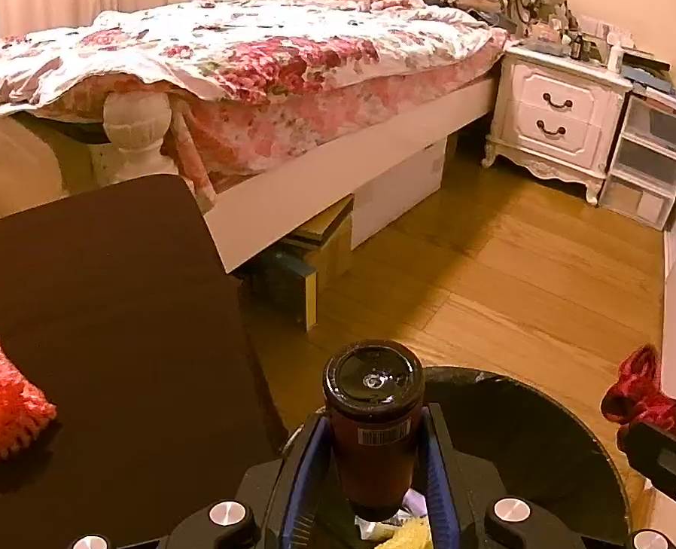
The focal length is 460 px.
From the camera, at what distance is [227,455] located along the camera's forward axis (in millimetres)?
173

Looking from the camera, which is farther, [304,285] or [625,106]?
[625,106]

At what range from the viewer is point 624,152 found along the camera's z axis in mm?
1567

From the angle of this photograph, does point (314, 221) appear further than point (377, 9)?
No

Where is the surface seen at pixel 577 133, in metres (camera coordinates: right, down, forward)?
(0.945, -0.583, 1.611)

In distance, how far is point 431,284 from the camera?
123.9cm

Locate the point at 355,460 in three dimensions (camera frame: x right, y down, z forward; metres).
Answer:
(0.004, 0.046, 0.108)

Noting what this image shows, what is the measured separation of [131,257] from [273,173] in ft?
1.933

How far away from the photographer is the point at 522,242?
1.432 meters

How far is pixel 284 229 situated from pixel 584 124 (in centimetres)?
134.1

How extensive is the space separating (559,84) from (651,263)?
30.34 inches

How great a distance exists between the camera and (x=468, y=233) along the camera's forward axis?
57.72 inches

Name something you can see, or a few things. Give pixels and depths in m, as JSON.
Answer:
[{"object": "black-lined trash bin", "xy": [546, 445], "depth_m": 0.341}, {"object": "bed", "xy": [230, 62], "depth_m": 0.657}, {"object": "white nightstand", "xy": [561, 114], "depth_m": 1.611}, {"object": "dark table", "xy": [80, 288], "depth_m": 0.260}, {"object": "dark red bottle", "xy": [373, 422], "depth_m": 0.098}]

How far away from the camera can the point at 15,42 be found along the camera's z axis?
4.475 feet

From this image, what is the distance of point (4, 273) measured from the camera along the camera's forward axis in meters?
0.274

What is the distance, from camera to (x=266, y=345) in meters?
1.028

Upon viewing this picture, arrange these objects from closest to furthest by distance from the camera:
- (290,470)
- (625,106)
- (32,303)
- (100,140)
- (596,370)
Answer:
(290,470), (32,303), (100,140), (596,370), (625,106)

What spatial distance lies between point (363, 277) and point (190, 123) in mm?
735
